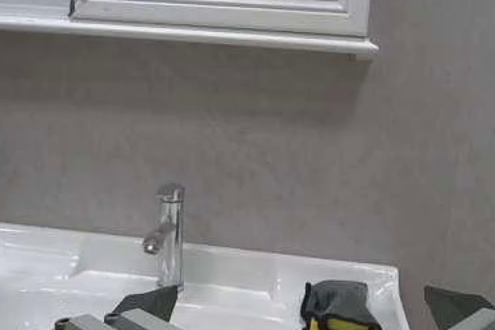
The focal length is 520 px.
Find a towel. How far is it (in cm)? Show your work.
Pixel: (339, 313)
Endpoints: (300, 311), (370, 311)
Span in pixels = 370 - 300 = 70 px
True span: about 11.2 cm
Depth = focal length * true span / span in pixels = 520 * 11.2 / 70 = 83.2 cm
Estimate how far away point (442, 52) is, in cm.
90.3
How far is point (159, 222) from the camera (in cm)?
90.5
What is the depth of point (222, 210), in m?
0.983
